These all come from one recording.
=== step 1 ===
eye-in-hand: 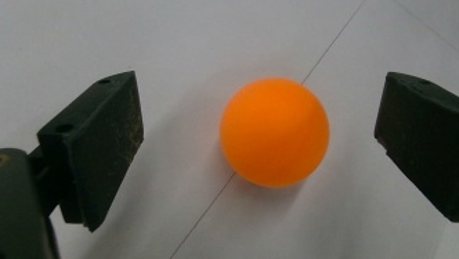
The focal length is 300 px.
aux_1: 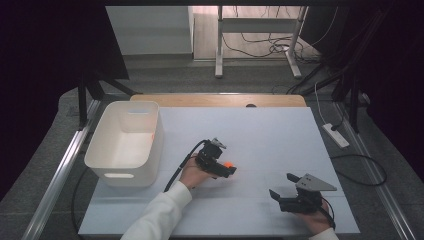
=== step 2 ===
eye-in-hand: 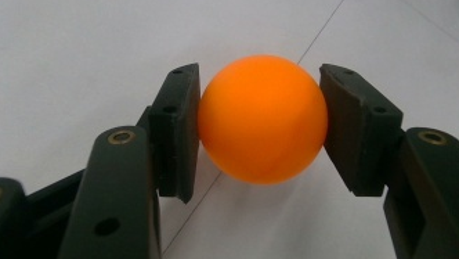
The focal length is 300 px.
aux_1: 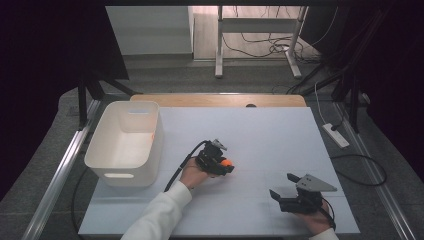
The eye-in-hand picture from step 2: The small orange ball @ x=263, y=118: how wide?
3.8 cm
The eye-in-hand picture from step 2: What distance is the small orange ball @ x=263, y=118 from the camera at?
7.9 cm
